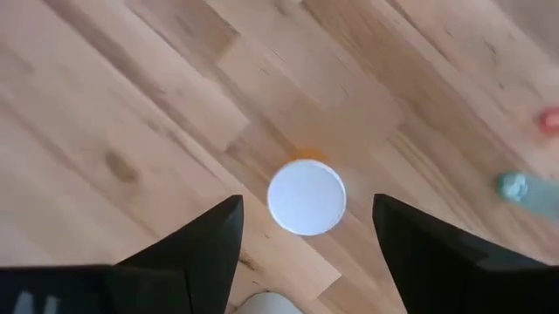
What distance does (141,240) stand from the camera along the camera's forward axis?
251mm

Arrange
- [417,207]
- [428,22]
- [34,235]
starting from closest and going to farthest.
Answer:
[428,22] < [417,207] < [34,235]

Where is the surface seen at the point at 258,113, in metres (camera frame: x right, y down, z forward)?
(-0.021, -0.034, 0.224)

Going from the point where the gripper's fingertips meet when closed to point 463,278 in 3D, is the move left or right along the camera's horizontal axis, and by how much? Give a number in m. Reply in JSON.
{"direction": "right", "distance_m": 0.028}

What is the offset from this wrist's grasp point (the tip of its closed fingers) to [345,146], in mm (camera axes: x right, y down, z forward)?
(37, -26, 112)

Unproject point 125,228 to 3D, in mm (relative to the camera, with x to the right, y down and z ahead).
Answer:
(-143, 64, 251)

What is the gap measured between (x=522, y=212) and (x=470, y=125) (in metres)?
0.08

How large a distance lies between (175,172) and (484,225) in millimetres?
253

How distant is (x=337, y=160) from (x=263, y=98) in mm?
76

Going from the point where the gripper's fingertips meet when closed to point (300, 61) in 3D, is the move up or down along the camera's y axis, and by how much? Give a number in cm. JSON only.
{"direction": "up", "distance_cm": 9.1}

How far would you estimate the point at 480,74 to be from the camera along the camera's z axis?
20.4 centimetres

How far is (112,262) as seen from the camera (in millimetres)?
257

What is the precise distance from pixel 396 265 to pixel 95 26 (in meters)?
0.27

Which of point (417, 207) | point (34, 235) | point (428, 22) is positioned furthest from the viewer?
point (34, 235)

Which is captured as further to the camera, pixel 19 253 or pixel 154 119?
pixel 19 253

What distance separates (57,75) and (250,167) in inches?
7.11

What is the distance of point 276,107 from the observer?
22.2cm

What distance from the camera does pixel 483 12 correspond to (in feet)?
0.65

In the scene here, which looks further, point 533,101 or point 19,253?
point 19,253

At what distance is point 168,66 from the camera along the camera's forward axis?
0.23 meters

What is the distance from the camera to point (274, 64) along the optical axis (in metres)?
0.22

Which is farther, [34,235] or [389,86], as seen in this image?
[34,235]

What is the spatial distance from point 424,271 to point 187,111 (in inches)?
8.07

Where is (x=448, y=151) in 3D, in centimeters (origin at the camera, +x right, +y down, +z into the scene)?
(12.4, -0.4, 21.4)

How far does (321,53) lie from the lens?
0.21 meters

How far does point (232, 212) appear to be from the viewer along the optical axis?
0.291ft

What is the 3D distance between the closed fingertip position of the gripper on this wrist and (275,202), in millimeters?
48
